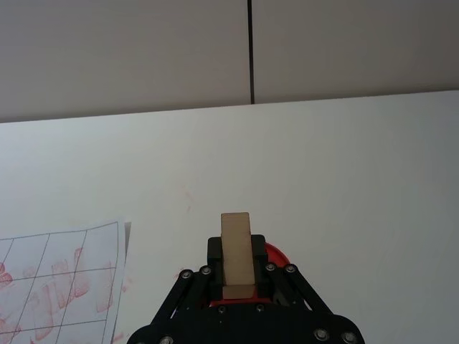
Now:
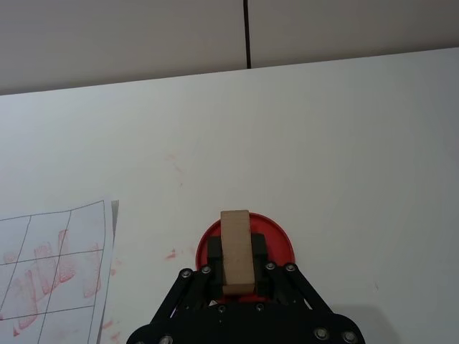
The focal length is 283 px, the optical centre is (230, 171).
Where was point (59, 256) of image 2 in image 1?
[74, 272]
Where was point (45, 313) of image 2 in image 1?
[60, 326]
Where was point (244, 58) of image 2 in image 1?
[248, 94]
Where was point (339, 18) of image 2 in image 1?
[334, 63]
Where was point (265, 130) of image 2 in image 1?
[267, 161]
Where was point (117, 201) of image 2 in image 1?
[129, 223]
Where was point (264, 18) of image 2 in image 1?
[267, 61]
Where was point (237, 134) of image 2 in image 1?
[241, 164]
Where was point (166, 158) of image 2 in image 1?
[175, 184]
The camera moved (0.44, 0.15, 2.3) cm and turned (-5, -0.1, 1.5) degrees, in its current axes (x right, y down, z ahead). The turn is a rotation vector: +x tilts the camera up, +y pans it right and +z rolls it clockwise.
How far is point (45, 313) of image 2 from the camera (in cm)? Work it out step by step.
In image 1: (60, 326)
Lens distortion: small
With the camera's turn undone = (60, 326) rotated by (5, 0.1, -1.5) degrees = (72, 299)
Shift in x = 72 - 45 = 27 px
Pixels from centre = 72 - 230 = -158 px
Depth = (focal length * move right - pixels from centre * move ahead) / shift = (283 * 0.44 - (-158) * 2.3) / 27 = (124.52 - (-363.4)) / 27 = 487.92 / 27 = 18.1 cm
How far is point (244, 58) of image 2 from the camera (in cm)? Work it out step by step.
In image 1: (248, 94)
Lens distortion: small
With the camera's turn undone = (248, 94) rotated by (5, 0.1, -1.5) degrees = (247, 66)
Shift in y = 66 - 58 = 8 px, too small to triangulate
Depth by eye ≈ 32.5 cm
